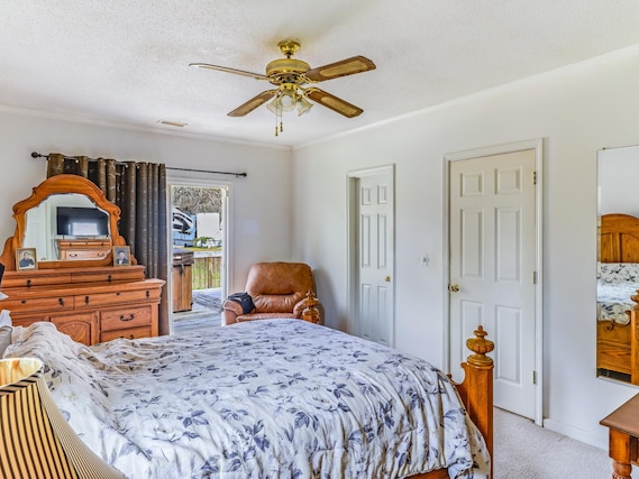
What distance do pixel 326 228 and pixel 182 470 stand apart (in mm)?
3820

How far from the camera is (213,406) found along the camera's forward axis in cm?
157

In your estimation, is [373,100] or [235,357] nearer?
[235,357]

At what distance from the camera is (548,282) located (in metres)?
2.93

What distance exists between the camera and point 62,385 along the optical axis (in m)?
1.39

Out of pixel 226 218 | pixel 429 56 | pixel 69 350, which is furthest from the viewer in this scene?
pixel 226 218

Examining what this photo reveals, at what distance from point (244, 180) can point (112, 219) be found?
1.61 meters

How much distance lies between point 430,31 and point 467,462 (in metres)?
2.19

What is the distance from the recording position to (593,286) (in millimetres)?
2700

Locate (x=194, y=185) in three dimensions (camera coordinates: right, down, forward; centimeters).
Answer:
(-145, -63, 481)

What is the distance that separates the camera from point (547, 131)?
2926mm

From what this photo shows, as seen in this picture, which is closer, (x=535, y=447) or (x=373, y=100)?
(x=535, y=447)

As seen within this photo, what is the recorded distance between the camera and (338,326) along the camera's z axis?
15.9 feet

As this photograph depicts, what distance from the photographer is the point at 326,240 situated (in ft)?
16.4

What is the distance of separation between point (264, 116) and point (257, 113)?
105mm

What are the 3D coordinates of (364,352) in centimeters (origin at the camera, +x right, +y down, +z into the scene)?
(24, 60, 219)

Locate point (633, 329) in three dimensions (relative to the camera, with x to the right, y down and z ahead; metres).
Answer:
(1.94, 0.55, 2.53)

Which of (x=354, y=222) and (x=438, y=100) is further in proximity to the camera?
(x=354, y=222)

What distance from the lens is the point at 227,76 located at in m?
2.95

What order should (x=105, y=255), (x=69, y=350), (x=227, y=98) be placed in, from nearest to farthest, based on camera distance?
(x=69, y=350) → (x=227, y=98) → (x=105, y=255)

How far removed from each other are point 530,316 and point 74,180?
4140 mm

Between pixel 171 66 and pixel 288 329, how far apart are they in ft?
6.33

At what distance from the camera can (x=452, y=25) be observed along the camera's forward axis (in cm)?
221
